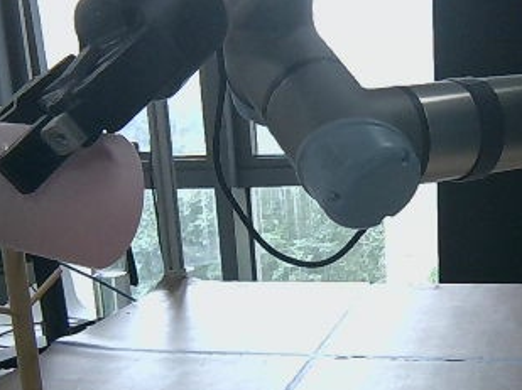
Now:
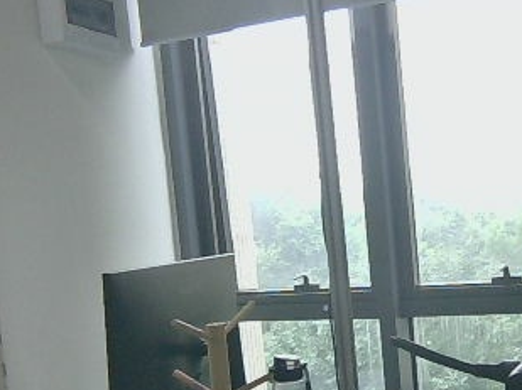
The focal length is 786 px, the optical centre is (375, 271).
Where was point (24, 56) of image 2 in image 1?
out of view
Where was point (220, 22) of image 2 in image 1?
out of view
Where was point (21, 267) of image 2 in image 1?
out of view
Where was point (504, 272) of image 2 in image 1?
hidden
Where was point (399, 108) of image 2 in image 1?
out of view
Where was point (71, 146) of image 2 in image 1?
out of view
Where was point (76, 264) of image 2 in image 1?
out of view
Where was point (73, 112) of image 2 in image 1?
out of view
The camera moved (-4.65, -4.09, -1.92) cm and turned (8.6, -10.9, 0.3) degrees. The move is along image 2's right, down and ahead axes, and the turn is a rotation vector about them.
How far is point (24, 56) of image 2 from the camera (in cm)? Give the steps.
In image 1: out of view, so can't triangulate
Estimated depth: about 254.4 cm
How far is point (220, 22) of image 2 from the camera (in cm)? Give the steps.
In image 1: out of view, so can't triangulate
Estimated depth: about 293.7 cm
